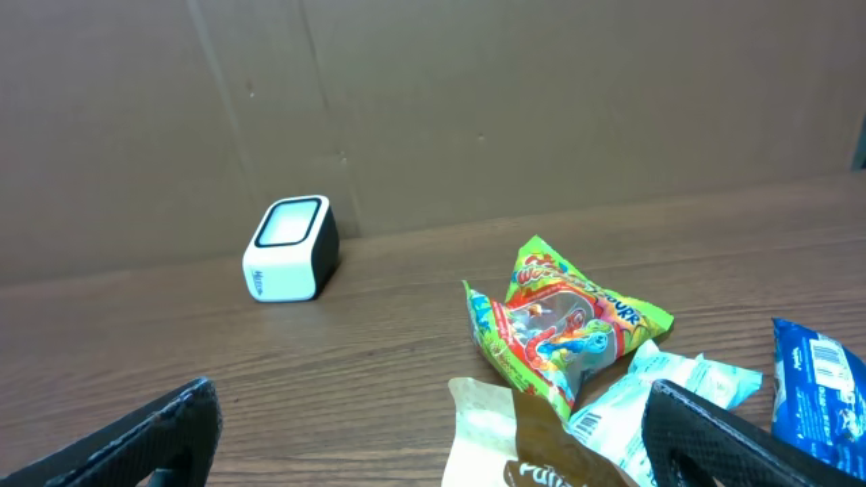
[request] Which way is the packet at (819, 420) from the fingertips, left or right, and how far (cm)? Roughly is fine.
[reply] 21 cm right
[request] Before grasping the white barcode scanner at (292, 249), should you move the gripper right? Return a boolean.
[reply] false
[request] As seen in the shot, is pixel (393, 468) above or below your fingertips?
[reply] below
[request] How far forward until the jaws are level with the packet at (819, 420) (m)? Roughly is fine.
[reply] 0.11 m
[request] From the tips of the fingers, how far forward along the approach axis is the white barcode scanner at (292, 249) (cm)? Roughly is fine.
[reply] 38 cm
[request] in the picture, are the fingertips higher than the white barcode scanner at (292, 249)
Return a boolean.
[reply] false
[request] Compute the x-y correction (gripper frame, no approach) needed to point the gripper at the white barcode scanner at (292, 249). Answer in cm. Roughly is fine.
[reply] 16 cm left, 15 cm down
